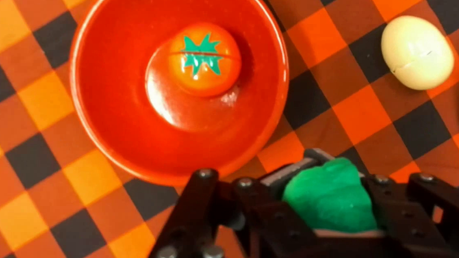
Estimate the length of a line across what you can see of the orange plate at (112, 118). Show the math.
Real size ≈ 16.3 cm
Edge pixels: (70, 85), (288, 85)
Size in pixels = 288 − 70 = 218 px
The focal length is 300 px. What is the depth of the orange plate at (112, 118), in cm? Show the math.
Distance = focal length × real size ÷ size in pixels = 300 × 16.3 ÷ 218 = 22.4 cm
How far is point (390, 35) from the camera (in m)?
0.241
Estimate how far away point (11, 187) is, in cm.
28.0
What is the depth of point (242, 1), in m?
0.222
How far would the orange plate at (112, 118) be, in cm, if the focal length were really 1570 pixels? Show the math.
Distance = focal length × real size ÷ size in pixels = 1570 × 16.3 ÷ 218 = 117.4 cm
